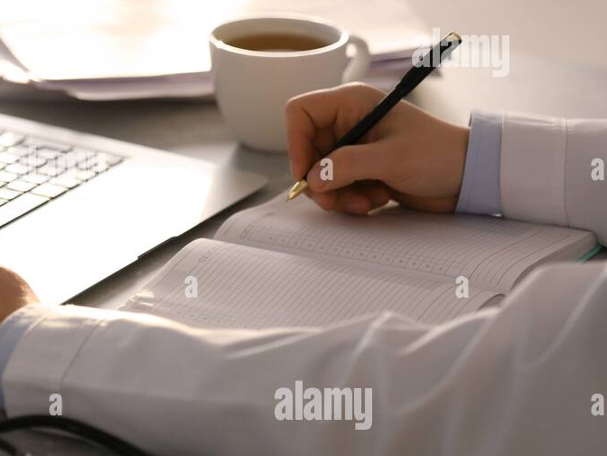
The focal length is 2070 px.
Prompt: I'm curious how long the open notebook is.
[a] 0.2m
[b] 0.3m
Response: b

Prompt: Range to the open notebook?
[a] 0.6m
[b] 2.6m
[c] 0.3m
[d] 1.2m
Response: d

